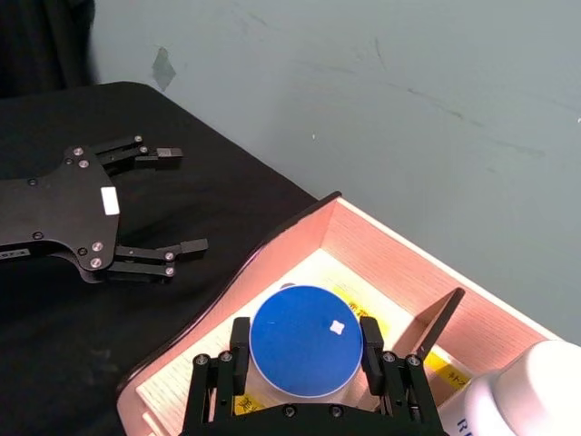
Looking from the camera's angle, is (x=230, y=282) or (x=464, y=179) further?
(x=464, y=179)

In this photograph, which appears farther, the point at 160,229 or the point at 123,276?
the point at 160,229

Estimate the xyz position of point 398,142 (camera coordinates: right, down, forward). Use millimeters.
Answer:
(121, -84, 393)

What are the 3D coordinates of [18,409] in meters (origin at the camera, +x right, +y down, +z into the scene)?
(-0.189, 0.134, 0.249)

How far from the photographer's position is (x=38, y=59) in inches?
26.74

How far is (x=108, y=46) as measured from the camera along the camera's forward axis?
0.720 meters

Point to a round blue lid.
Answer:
(305, 336)

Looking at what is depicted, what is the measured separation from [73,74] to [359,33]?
641 millimetres

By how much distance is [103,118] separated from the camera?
21.93 inches

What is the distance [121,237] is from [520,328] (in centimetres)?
36.6

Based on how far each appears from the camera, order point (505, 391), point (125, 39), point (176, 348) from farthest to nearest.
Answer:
1. point (125, 39)
2. point (176, 348)
3. point (505, 391)

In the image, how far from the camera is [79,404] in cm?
25.7

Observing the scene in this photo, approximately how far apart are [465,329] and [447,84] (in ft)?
0.743

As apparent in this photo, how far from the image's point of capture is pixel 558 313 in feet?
1.158

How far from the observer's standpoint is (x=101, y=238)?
8.39 inches

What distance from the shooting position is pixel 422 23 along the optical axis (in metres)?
0.330

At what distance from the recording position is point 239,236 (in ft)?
1.376

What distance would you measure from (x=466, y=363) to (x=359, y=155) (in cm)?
25.8
